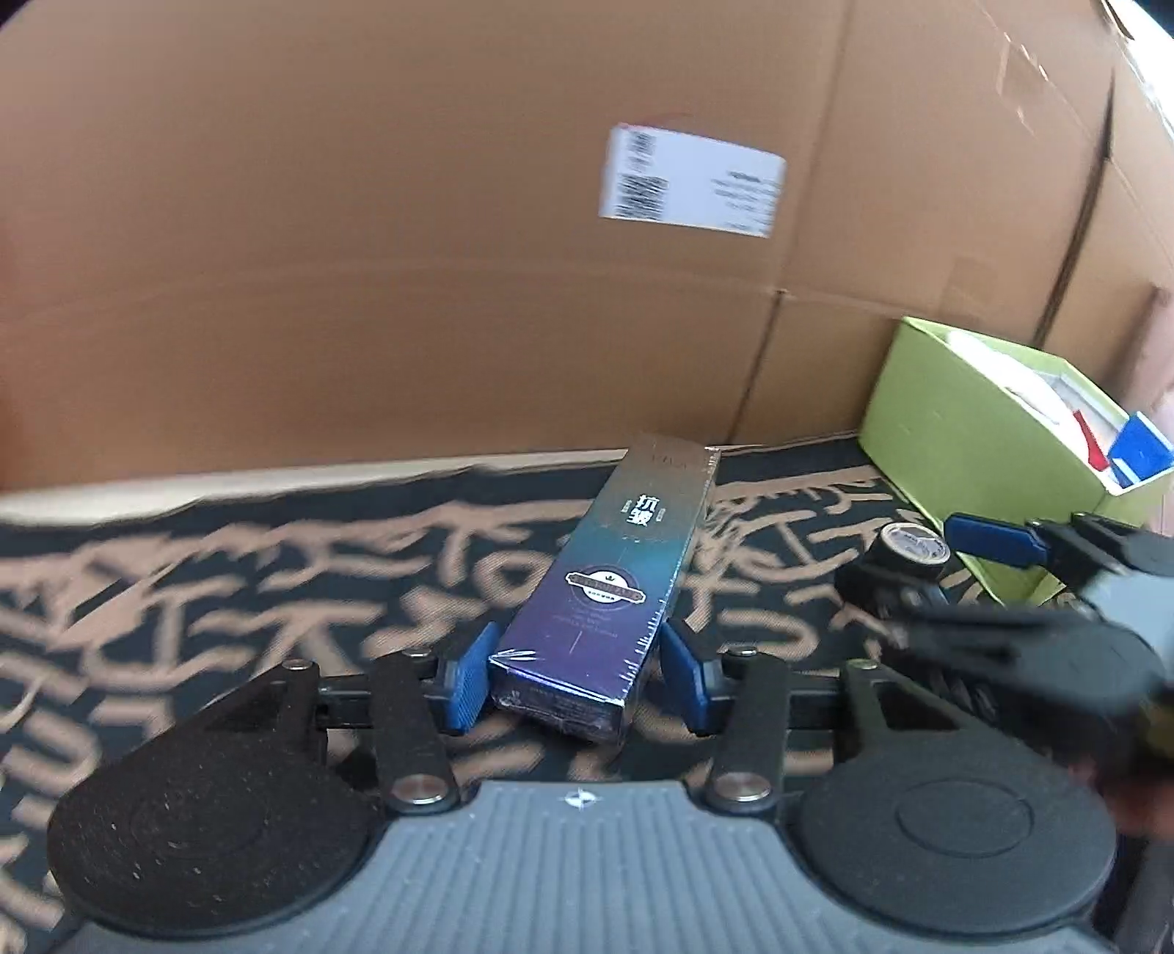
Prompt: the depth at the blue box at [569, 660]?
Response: Somewhere near 126 mm.

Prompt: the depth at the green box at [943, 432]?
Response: Somewhere near 249 mm.

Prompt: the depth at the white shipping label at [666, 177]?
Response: Somewhere near 190 mm.

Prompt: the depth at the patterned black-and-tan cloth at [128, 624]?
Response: Somewhere near 137 mm.

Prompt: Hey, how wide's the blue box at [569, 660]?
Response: Close to 34 mm.

